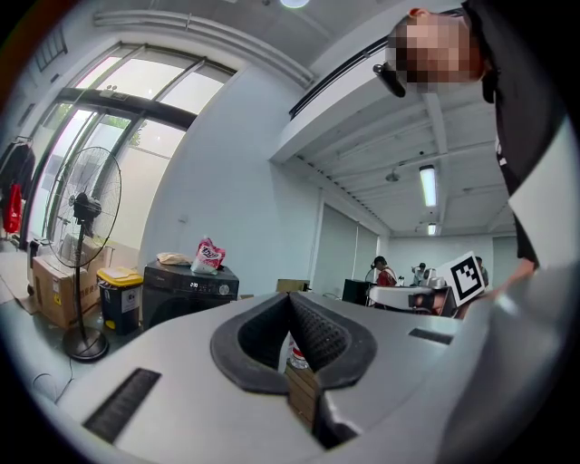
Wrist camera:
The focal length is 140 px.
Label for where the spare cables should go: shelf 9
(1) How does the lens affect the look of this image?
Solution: Strong fisheye distortion with dark corners
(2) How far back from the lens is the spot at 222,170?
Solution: Approx. 1.51 m
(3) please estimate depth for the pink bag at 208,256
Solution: Approx. 0.85 m
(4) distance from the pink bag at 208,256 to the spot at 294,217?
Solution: Approx. 1.48 m
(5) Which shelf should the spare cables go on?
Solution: Shelf 9
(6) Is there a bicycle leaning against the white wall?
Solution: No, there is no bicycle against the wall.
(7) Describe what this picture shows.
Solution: A wide fisheye view over a gripper shows a bright indoor workspace with tall windows, a standing fan, boxes, a black appliance, and a person in dark clothing whose face is blurred out.
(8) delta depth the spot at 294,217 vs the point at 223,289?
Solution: Approx. 1.35 m
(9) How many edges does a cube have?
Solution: A cube has twelve edges.
